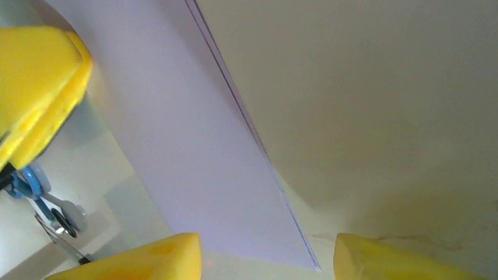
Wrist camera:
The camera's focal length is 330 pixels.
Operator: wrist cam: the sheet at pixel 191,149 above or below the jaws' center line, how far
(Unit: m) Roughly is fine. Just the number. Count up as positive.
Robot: 0.01
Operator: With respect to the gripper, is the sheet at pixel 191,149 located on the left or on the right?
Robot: left
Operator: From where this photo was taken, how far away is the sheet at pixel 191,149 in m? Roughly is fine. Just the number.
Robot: 0.12
